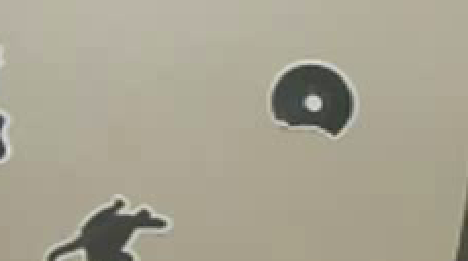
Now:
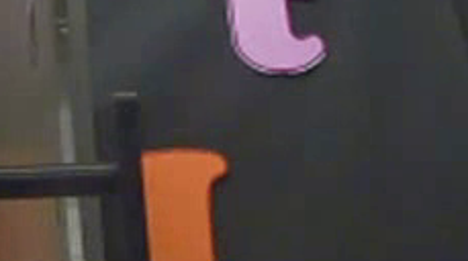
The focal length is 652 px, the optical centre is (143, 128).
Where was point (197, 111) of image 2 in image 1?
hidden
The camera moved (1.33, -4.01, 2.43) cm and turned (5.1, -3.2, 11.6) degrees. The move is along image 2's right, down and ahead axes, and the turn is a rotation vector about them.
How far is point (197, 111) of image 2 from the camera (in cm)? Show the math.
In image 1: hidden, so can't triangulate
Depth by eye ≈ 31.8 cm
